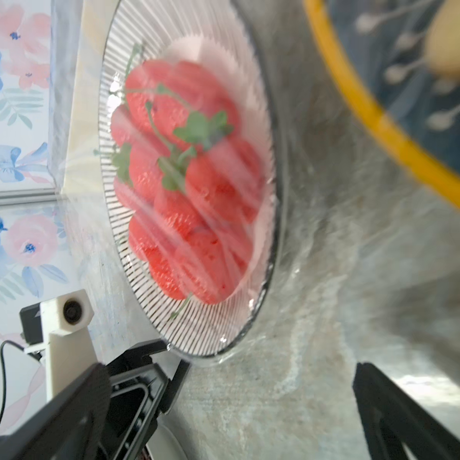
I need to line up with the plastic wrap at (174, 187). How far sideways? I need it in mm. Answer in a sentence.
Answer: Laterally, the plastic wrap at (174, 187) lies away from the gripper tips by 35 mm left.
Which vertical adjustment, up or down in the camera picture, aims the jaws straight at the plastic wrap at (174, 187)? Answer in a sentence.
Answer: In the camera picture, the jaws need to travel toward the plastic wrap at (174, 187) by going up.
Along the tool's pointing axis, how far past the tip is the plastic wrap at (174, 187)? I need it in mm. Answer in a sentence.
Answer: The gripper's remaining advance to be level with the plastic wrap at (174, 187) is 71 mm.
